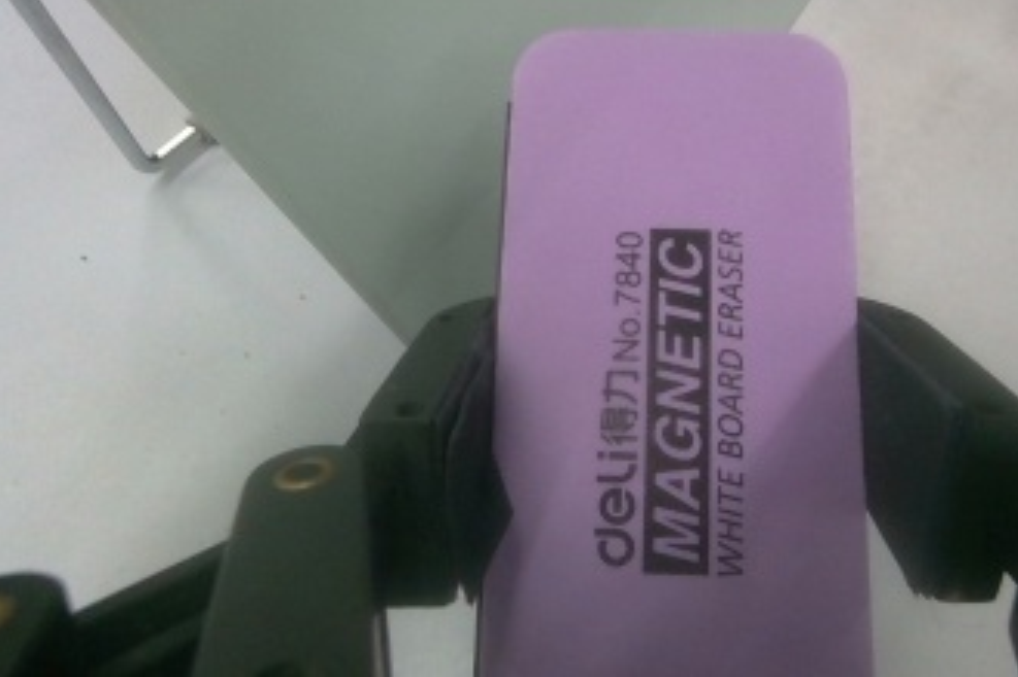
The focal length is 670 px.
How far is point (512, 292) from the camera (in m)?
0.083
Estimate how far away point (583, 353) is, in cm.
8.1
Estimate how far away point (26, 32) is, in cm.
24.6
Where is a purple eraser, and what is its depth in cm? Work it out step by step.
Position in the image: (679, 570)
Opposite edges: (499, 353), (855, 353)
Span in pixels = 855 − 499 = 356 px
Physical span ≈ 4.4 cm
Distance from the camera = focal length × physical span / span in pixels = 670 × 4.4 / 356 = 8.3 cm
